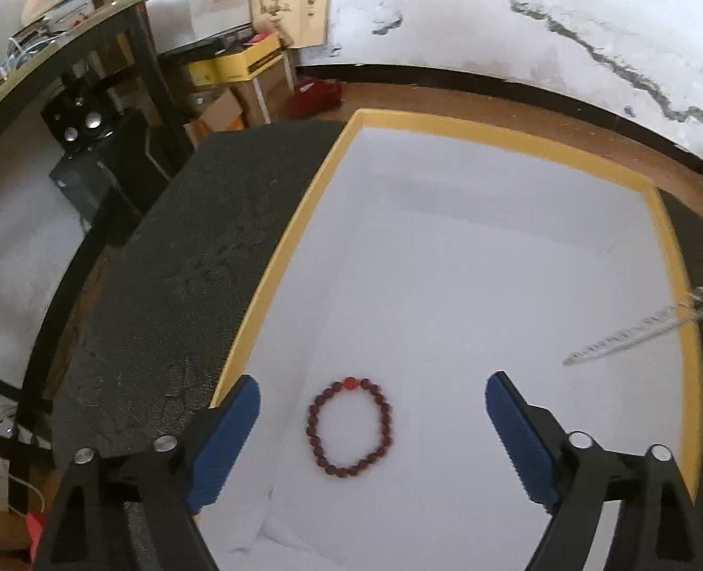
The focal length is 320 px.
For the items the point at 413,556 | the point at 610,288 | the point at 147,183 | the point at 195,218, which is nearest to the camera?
the point at 413,556

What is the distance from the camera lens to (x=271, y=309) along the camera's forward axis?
153mm

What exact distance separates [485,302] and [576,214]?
0.113 metres

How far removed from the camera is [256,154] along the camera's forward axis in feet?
1.230

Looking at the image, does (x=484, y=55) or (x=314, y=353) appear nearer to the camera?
(x=314, y=353)

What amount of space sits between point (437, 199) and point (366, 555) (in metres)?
0.285

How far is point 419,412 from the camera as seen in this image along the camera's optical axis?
20.3cm

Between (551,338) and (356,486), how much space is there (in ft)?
0.602

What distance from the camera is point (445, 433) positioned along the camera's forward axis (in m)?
0.194

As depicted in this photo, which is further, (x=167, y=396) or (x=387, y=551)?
(x=167, y=396)

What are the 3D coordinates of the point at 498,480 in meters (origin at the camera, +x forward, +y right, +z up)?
(0.171, 0.099, -0.133)

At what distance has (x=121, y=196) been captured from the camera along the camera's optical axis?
2.367 feet

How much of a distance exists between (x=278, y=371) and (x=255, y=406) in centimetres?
6.9

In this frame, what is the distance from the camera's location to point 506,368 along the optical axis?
209 millimetres

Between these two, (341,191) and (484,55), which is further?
(484,55)

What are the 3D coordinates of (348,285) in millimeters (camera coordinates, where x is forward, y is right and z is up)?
(256, -2, 0)

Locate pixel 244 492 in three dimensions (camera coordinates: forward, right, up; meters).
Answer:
(0.147, -0.064, -0.118)

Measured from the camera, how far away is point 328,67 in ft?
4.263

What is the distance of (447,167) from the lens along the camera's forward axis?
0.231m

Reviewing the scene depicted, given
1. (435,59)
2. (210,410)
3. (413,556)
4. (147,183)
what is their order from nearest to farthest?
(210,410), (413,556), (147,183), (435,59)

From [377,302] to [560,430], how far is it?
0.185m

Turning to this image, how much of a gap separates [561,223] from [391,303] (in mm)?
167

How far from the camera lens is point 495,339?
0.222 m
